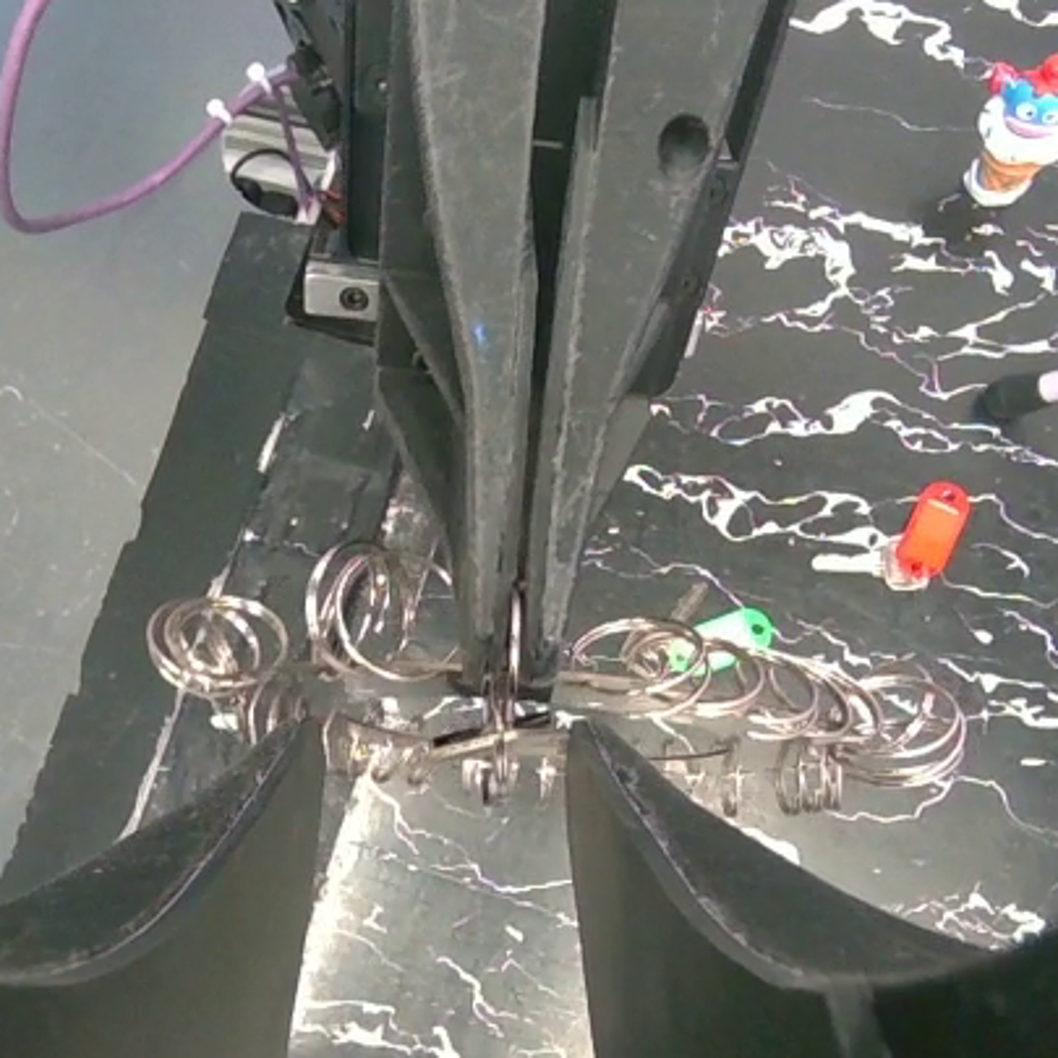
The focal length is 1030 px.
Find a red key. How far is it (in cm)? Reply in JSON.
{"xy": [926, 547], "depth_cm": 47.4}
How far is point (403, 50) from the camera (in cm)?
15.7
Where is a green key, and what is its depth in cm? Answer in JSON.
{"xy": [756, 623], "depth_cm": 47.9}
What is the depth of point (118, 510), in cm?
52.3
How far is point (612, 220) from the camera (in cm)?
14.8
